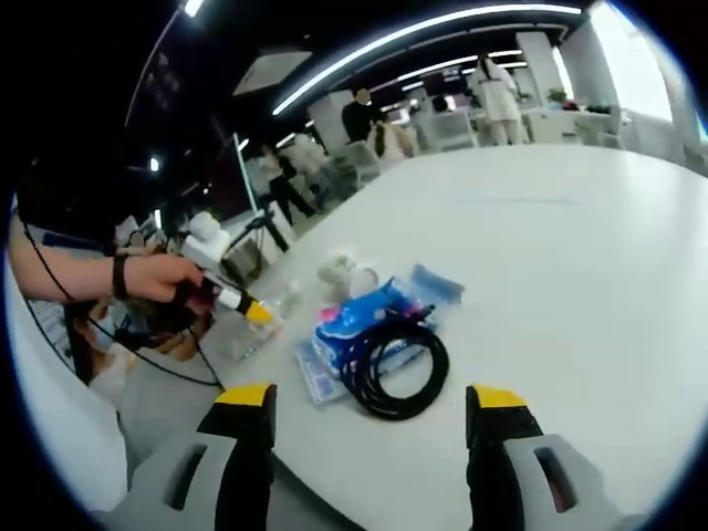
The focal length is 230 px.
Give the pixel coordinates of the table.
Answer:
[574, 243]

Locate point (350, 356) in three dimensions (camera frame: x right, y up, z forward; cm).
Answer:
(-1.6, -8.8, 24.5)

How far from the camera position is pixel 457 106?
7.273 feet

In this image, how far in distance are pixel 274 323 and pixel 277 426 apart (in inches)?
7.11

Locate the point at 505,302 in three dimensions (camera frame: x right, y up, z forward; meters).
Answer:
(0.166, -0.031, 0.240)

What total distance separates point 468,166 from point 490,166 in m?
0.084

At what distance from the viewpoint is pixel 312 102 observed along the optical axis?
12.149 ft

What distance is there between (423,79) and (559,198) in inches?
122.78

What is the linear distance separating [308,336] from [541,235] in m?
0.401

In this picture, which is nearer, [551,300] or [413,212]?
[551,300]

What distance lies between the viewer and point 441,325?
253 mm

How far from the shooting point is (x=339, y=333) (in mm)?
271

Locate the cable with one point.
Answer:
[387, 365]

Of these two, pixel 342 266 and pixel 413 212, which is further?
pixel 413 212

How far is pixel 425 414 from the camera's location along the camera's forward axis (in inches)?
7.25

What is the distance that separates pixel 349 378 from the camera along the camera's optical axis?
0.224 metres

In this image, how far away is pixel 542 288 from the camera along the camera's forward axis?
22.6 cm

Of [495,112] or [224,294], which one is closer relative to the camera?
[224,294]

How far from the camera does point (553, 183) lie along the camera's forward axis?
391 millimetres
